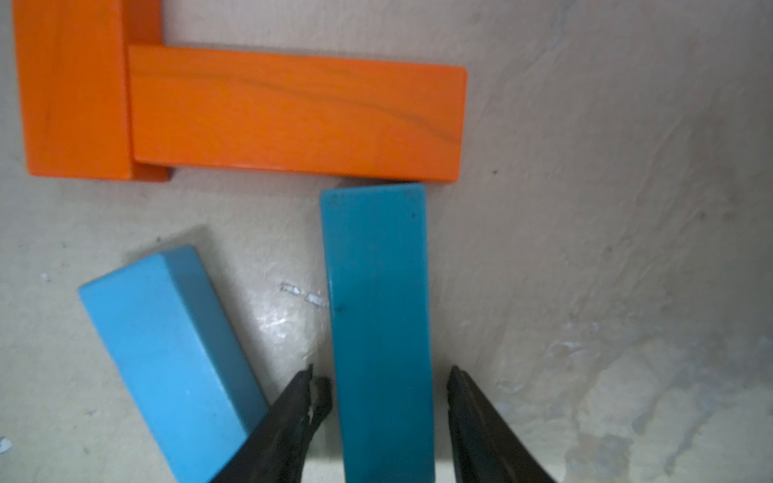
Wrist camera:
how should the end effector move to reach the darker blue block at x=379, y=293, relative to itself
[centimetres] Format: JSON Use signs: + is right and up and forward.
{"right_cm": -0.2, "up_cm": 4.1, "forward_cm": 0.0}
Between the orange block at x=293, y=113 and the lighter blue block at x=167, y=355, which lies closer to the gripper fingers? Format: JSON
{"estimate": "lighter blue block"}
